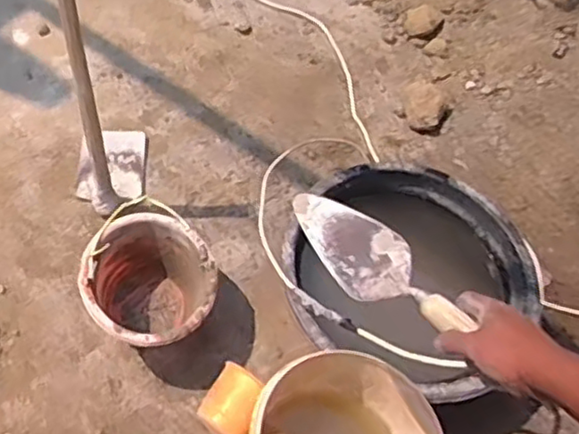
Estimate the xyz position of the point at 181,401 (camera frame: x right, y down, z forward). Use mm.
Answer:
(-237, 396, 1444)

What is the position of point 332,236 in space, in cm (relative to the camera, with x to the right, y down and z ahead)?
(4.9, 2.3, 83.4)

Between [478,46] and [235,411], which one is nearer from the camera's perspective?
[235,411]

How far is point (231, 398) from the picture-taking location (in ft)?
4.488

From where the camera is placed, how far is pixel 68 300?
149.9 cm

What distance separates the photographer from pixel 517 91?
188.7 cm

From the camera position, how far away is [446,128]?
6.020 ft

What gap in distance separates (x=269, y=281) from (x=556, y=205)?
0.717m

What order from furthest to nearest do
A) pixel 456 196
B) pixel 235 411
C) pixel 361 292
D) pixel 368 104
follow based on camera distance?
1. pixel 368 104
2. pixel 456 196
3. pixel 235 411
4. pixel 361 292

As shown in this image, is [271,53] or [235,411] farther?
[271,53]

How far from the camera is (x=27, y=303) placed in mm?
1466

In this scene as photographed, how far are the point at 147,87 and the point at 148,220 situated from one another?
21.29 inches

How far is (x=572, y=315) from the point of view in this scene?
5.315 ft

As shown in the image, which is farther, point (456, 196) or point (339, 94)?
point (339, 94)

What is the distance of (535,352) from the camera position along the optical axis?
0.638 m

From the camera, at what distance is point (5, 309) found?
1461mm

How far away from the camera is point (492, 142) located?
181.2 cm

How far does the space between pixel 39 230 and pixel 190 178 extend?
0.403 m

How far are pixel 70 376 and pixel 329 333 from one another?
0.569m

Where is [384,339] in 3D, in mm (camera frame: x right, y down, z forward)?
(172, 229, 1323)

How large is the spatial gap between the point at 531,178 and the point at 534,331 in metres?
1.157

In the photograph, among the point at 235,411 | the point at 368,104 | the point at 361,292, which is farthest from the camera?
the point at 368,104

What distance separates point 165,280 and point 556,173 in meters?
0.997
